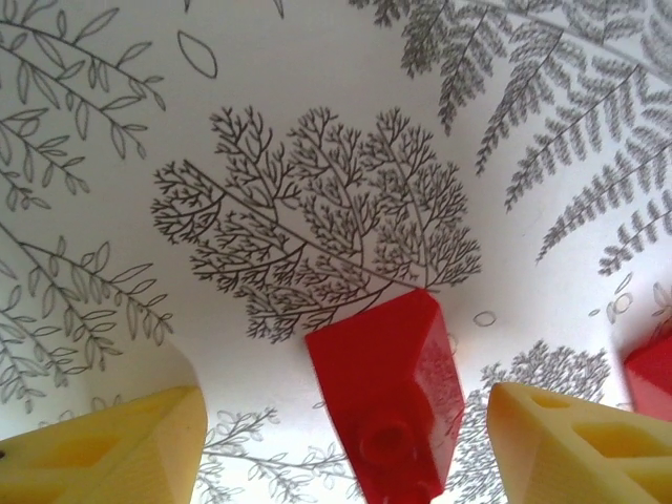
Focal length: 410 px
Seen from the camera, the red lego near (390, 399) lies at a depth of 8.1 cm.
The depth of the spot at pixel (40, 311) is 8.2 cm.
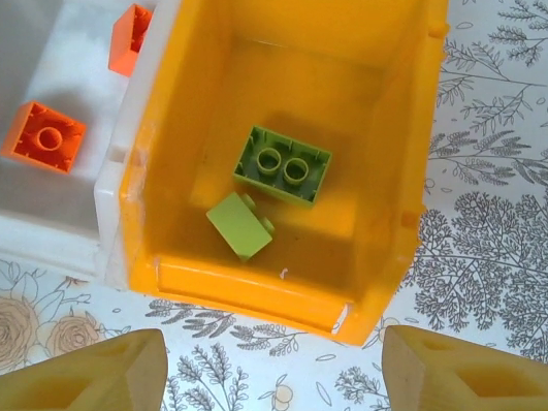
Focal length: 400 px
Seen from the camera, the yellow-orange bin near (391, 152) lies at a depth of 19.5 cm.
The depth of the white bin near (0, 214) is 19.5 cm.
